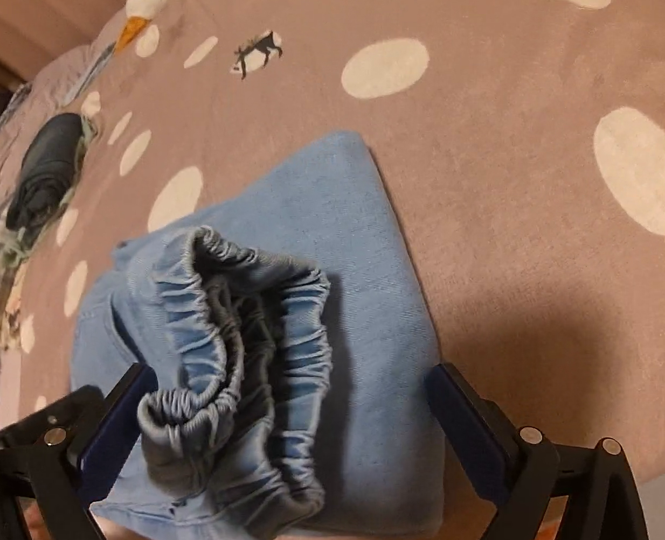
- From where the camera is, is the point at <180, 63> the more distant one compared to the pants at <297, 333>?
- yes
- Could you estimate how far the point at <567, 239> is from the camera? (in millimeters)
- 114 millimeters
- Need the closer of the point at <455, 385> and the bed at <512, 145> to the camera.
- the point at <455, 385>
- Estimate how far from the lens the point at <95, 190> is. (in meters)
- 0.397 meters
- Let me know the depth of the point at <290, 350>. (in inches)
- 4.7 inches
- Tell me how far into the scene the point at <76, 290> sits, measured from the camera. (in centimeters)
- 30.6 centimeters
